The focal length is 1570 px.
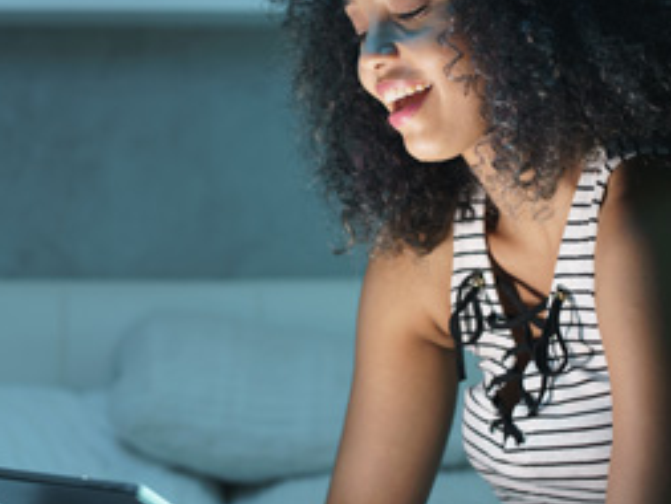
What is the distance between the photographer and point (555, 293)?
135 centimetres

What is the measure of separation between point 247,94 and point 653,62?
160 centimetres

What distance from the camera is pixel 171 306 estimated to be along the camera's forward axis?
2.73 m

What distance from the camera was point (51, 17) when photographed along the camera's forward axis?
106 inches

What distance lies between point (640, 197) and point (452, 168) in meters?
0.32

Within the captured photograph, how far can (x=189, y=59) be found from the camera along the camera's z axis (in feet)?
9.31

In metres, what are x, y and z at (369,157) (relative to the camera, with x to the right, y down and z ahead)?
(0.03, -0.10, 1.58)

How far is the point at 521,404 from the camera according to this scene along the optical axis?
1404 millimetres

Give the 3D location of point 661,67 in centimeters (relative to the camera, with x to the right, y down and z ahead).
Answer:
(27, -16, 131)

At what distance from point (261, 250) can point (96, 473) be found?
2.17 ft

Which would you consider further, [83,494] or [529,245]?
[529,245]

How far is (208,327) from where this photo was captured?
2.51m

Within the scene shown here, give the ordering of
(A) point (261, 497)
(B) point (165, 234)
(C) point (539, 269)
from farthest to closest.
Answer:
(B) point (165, 234), (A) point (261, 497), (C) point (539, 269)

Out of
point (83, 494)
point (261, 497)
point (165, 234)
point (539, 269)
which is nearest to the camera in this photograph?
point (83, 494)

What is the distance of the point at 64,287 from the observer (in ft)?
8.94

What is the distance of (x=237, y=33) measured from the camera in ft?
9.31

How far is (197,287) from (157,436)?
469 mm

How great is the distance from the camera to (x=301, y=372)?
7.99ft

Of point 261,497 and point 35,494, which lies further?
point 261,497

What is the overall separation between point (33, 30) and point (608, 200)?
5.72 feet

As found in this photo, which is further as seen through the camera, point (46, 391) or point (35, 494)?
point (46, 391)

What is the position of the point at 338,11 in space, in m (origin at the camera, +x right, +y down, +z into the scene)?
(0.00, -0.25, 1.60)

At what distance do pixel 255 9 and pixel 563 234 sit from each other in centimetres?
141
